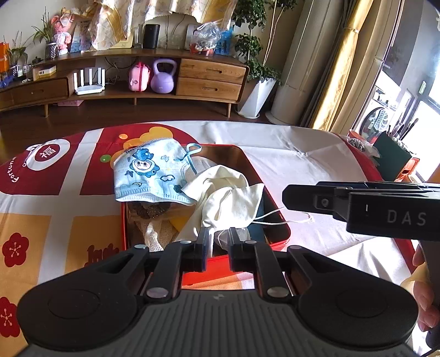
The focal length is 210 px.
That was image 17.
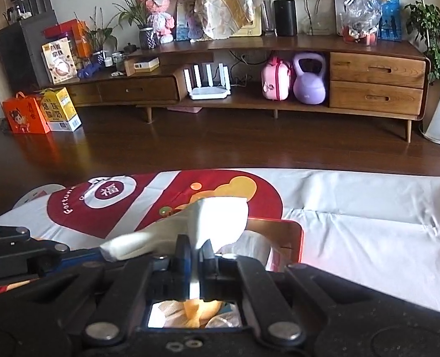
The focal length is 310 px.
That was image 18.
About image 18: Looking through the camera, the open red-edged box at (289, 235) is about 0.373 m away.
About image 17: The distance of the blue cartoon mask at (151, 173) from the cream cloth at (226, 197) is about 0.085 m.
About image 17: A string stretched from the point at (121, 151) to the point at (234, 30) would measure 1.597 m.
